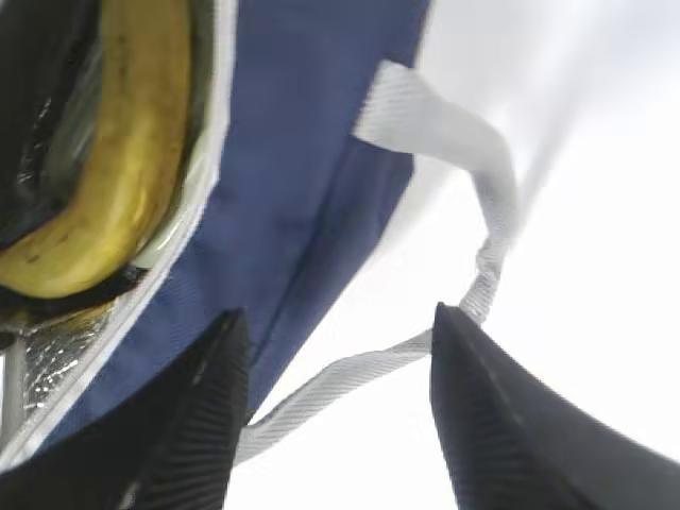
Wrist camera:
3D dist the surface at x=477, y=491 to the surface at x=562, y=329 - 20.2 centimeters
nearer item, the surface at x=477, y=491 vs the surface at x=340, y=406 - the surface at x=477, y=491
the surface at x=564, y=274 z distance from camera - 26.8 centimeters
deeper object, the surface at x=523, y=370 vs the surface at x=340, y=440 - the surface at x=340, y=440
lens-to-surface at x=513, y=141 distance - 27.2 centimeters
